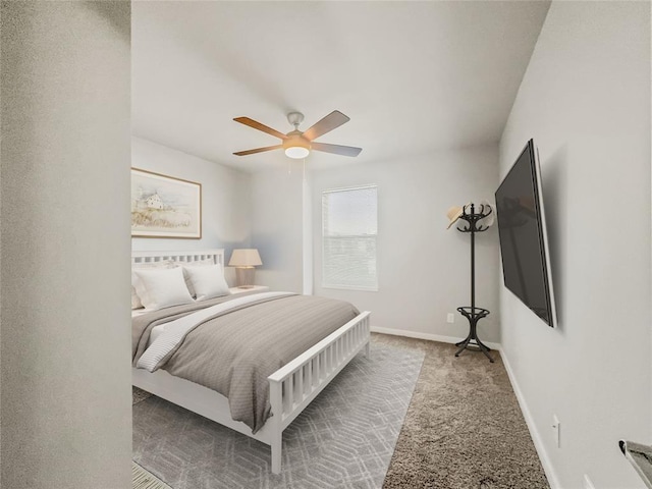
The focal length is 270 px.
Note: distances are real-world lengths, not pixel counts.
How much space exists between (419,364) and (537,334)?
140 cm

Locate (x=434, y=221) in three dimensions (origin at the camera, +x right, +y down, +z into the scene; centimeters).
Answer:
(144, -30, 360)

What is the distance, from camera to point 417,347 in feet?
11.0

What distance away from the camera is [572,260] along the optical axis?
1.20 meters

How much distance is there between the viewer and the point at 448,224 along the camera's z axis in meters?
3.44

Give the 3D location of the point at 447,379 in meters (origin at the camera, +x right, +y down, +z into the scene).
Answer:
(1.14, 1.27, 2.55)

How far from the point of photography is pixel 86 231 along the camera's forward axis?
2.13 feet

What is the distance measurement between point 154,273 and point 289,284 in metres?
2.12

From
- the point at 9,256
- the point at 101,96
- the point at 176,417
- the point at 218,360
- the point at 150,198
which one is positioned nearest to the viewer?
the point at 9,256

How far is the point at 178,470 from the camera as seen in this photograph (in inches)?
60.5

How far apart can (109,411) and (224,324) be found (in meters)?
1.31

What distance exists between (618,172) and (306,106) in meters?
2.15

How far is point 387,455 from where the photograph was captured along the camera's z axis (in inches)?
64.2

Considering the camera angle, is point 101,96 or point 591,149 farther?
point 591,149

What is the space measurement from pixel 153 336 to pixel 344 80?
2431 millimetres

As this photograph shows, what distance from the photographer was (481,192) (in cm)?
335

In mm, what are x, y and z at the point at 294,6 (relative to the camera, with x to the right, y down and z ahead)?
(-163, -1249, 1425)

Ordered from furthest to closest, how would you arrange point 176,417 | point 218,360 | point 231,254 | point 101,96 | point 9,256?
1. point 231,254
2. point 176,417
3. point 218,360
4. point 101,96
5. point 9,256

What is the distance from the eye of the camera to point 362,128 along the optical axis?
288cm

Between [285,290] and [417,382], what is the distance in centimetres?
255

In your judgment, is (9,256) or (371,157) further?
(371,157)

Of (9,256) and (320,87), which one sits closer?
(9,256)

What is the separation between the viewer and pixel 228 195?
173 inches
